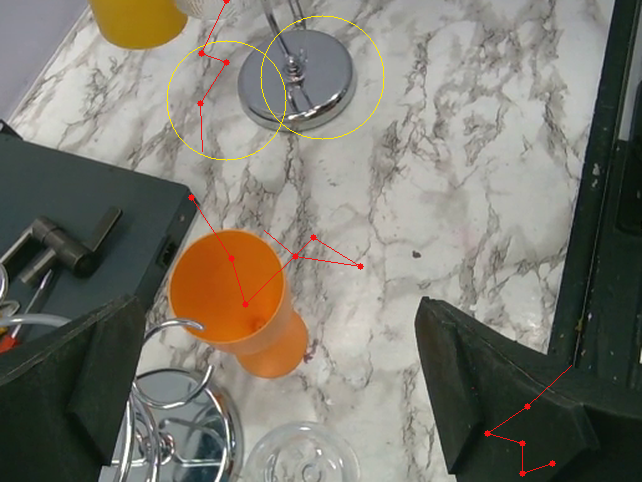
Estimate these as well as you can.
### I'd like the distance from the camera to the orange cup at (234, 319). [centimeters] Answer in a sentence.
The camera is 41.6 cm from the orange cup at (234, 319).

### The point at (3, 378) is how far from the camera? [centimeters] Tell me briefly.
Somewhere near 8.2 cm.

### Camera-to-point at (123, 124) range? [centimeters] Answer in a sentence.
I'd estimate 62.1 cm.

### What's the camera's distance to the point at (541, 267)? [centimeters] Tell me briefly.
Roughly 49.0 cm.

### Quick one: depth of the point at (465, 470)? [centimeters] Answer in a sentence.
The point at (465, 470) sits about 11.5 cm away.

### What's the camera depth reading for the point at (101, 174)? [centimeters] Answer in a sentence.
The point at (101, 174) sits about 53.5 cm away.

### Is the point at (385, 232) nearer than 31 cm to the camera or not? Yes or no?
no

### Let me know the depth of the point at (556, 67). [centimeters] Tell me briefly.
Close to 58.9 cm.

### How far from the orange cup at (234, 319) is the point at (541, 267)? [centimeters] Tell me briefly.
About 30.5 cm, straight-line.

